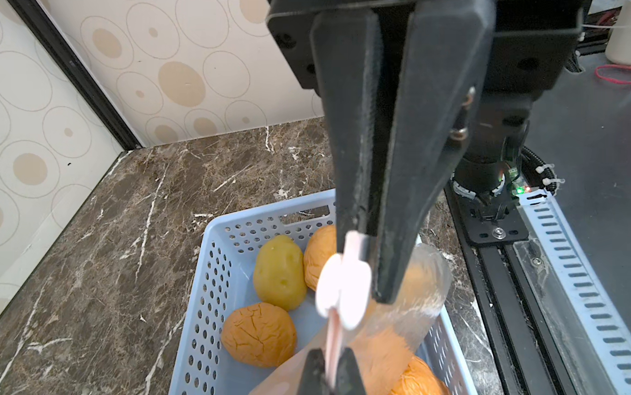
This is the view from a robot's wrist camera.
Question: the depth at the surface at <15, 148>? Give it in metres. Just the number.
Answer: 0.600

Question: Which one is less deep in the scene, the white slider at <344, 289> or the surface at <7, 180>?
Answer: white slider at <344, 289>

Question: Report the depth value at the surface at <428, 378>. Give it in metres. Just the number.
Answer: 0.271

Question: The surface at <321, 36> is how far from the camera? Give it in metres. Just the number.
Answer: 0.095

Question: What is the direct line distance between the surface at <528, 352> and the white slider at <344, 289>? Give it in metres. Just the number.
Answer: 0.326

Question: In terms of distance to the camera, which is greater: the surface at <273, 141> or the surface at <242, 281>?
Answer: surface at <273, 141>

Question: how far is it the surface at <7, 180> to the surface at <321, 36>
Give it in metres. Just the number.
Answer: 0.742

Question: please estimate depth for the surface at <528, 352>
Give it in metres. Just the number.
Answer: 0.304

